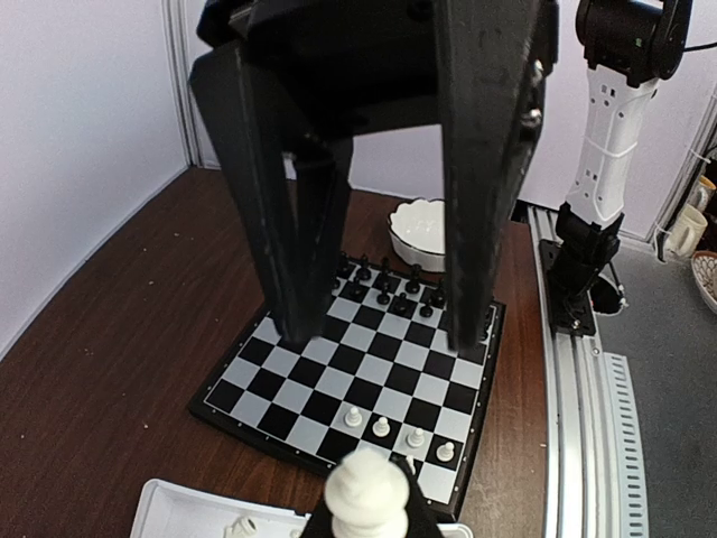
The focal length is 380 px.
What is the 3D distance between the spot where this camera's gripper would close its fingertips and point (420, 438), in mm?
258

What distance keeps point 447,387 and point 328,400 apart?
123mm

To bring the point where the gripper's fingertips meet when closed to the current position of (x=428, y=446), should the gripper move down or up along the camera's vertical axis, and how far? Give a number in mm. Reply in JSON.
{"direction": "down", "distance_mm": 103}

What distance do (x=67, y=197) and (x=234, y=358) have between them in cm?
41.3

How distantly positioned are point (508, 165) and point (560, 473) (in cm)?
37.9

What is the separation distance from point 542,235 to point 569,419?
351 mm

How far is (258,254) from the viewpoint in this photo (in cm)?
8.7

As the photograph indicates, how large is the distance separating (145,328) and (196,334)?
7.6cm

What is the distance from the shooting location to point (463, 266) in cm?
7.0

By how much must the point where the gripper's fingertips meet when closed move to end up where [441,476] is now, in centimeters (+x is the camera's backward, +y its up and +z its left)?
(-21.3, -12.5, -6.5)

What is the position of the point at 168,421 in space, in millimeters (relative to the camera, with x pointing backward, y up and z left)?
(-338, -148, 209)

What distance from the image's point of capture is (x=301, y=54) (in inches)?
3.28

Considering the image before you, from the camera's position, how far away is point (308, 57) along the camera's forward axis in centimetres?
8.5

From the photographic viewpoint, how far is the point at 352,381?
0.38 metres

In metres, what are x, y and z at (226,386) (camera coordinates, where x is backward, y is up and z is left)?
(-0.360, -0.109, 0.146)

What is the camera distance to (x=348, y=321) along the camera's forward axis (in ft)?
1.42

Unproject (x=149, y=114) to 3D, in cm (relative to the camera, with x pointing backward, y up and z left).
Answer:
(-60.5, 32.3, 42.9)

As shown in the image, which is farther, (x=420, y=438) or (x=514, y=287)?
(x=514, y=287)

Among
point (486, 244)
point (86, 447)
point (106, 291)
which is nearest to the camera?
point (486, 244)

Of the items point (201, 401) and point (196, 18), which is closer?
point (201, 401)

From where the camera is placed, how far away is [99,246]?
53.4cm

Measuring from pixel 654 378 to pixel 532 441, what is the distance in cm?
22.1

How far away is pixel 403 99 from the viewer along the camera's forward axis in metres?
0.11

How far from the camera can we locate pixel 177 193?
2.155 feet

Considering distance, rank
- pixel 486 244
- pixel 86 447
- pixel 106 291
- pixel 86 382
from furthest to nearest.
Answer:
1. pixel 106 291
2. pixel 86 382
3. pixel 86 447
4. pixel 486 244

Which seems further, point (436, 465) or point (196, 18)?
point (196, 18)

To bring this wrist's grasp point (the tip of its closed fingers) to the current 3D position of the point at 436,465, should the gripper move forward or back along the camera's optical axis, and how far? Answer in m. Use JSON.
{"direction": "forward", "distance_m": 0.220}
